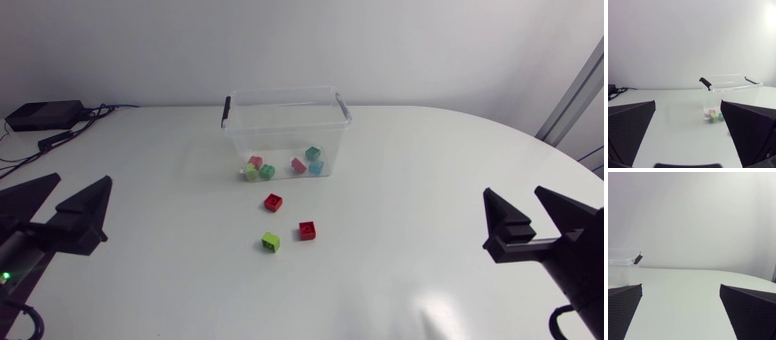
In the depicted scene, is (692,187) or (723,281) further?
(692,187)

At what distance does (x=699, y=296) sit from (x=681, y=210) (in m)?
0.50

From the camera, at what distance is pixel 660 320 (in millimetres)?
353

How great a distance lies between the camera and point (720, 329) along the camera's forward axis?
327mm

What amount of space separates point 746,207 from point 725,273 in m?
0.45

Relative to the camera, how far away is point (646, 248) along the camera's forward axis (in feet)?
2.55

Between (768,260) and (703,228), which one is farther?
(768,260)

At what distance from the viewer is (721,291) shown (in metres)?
0.10

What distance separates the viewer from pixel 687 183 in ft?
2.24

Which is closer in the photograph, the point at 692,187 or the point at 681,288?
the point at 681,288

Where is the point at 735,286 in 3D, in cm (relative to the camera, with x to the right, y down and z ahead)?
(21.8, 15.1, 59.8)

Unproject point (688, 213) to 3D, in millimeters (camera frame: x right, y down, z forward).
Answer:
(-16, -257, 736)

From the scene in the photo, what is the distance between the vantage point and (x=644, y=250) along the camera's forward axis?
78.1 cm

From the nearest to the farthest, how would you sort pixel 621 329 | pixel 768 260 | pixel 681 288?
pixel 621 329, pixel 681 288, pixel 768 260

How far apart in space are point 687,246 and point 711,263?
0.645ft

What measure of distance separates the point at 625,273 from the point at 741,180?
2.758 ft

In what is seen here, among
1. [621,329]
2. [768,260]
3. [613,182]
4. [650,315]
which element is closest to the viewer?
[621,329]

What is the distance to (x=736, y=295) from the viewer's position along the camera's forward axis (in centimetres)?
8.0

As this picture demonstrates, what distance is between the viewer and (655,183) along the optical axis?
26.32 inches

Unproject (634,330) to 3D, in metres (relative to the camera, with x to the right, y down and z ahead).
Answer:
(-0.160, 0.214, 0.292)

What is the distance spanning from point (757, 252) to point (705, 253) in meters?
0.39

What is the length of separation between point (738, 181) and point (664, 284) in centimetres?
77.0

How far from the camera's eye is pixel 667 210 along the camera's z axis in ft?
2.37
